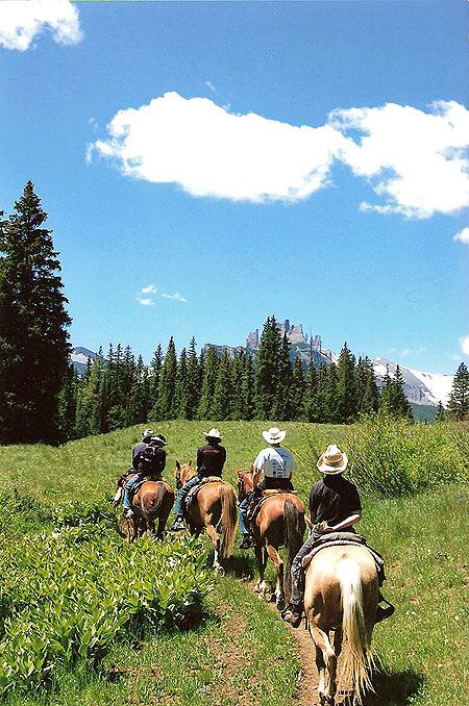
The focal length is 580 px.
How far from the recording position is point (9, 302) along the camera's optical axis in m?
39.5

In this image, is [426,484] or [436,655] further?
[426,484]

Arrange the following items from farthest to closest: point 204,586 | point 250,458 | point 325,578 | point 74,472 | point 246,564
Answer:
point 250,458, point 74,472, point 246,564, point 204,586, point 325,578

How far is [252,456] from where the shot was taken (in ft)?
127

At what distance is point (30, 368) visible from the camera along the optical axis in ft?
130

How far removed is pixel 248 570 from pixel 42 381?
2969 centimetres

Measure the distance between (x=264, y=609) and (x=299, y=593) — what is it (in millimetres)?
3207

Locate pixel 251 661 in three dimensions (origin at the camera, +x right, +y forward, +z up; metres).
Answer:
(0.26, 8.73, -4.65)

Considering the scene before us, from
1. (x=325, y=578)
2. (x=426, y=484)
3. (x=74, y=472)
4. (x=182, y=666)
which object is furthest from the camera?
(x=74, y=472)

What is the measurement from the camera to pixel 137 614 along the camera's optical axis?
941cm

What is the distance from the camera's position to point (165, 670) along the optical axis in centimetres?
820

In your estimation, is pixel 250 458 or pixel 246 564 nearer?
pixel 246 564

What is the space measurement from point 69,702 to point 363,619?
3.78 meters

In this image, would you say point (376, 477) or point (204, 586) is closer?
point (204, 586)

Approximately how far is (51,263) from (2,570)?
108ft

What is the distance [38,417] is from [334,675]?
36.1 metres

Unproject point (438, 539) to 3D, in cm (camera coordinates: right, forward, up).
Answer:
(441, 1255, -405)

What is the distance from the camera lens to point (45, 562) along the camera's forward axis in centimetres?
1146

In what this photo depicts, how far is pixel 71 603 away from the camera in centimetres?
888

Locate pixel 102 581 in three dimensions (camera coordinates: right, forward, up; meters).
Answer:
(-2.22, 9.75, -3.85)

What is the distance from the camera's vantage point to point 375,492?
19672mm

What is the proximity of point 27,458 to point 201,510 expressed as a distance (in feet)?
63.5

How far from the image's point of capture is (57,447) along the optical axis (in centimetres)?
3722
